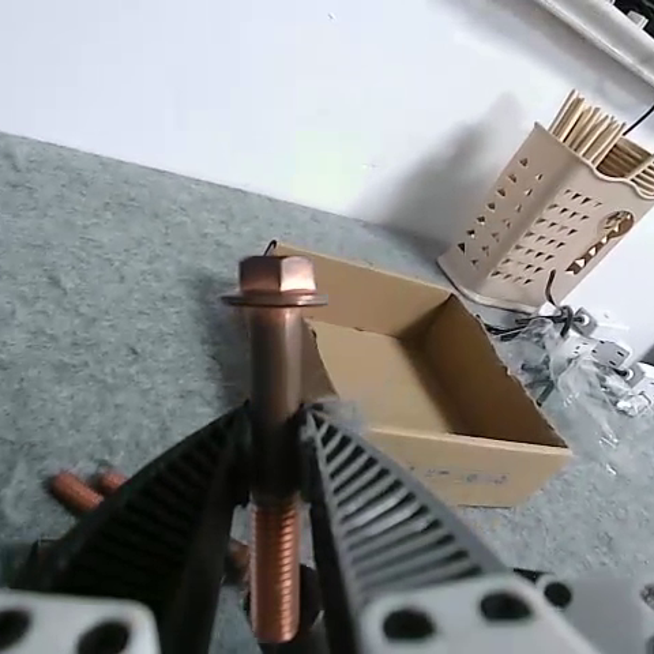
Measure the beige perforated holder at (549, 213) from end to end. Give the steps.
True size: about 15.4 cm
Endpoints: (494, 304), (594, 166)
Size in pixels = sqrt((594 - 494)^2 + (304 - 166)^2) = 170 px
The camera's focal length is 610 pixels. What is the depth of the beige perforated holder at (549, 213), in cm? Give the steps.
Distance = focal length * true size / size in pixels = 610 * 15.4 / 170 = 55.3 cm
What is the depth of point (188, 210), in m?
0.451
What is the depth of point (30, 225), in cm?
34.8
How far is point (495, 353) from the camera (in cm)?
40.0
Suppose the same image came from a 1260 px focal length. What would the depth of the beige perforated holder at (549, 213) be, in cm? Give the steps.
Distance = focal length * true size / size in pixels = 1260 * 15.4 / 170 = 114.1 cm
